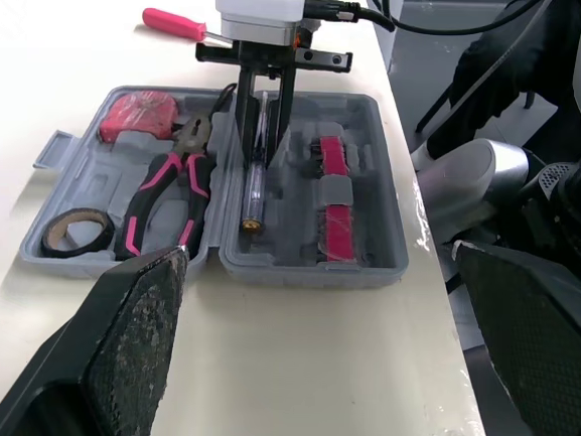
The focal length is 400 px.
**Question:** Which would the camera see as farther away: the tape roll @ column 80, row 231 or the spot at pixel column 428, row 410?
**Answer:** The tape roll @ column 80, row 231.

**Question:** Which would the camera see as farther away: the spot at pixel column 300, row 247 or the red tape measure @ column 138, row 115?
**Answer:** The red tape measure @ column 138, row 115.

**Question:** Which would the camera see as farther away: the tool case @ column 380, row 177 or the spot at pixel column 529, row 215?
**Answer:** The spot at pixel column 529, row 215.

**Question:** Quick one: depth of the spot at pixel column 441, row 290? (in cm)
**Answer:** Around 25.9cm.

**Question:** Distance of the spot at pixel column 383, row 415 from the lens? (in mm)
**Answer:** Around 211mm.

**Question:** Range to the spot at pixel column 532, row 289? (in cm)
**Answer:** Around 7.2cm.

